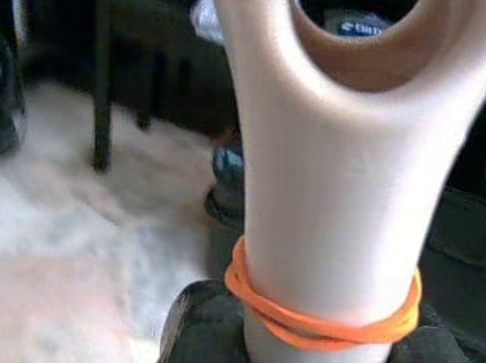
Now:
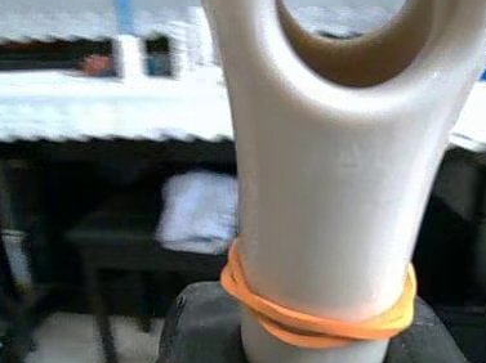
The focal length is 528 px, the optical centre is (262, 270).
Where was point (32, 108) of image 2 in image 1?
out of view
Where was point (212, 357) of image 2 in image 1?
on the gripper
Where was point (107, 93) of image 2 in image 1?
out of view
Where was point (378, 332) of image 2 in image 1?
on the gripper
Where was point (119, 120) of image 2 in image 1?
out of view
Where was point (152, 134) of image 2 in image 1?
out of view
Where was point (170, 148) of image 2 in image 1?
out of view
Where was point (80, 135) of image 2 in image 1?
out of view
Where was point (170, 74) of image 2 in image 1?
out of view
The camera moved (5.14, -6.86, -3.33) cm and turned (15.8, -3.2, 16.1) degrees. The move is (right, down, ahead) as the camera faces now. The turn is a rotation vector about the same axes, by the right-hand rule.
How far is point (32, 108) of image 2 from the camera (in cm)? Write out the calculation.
In image 1: out of view, so can't triangulate
Estimated depth ≈ 111.4 cm
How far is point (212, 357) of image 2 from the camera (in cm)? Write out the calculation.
In image 1: it moves with the camera, so can't triangulate
Estimated depth ≈ 7.2 cm
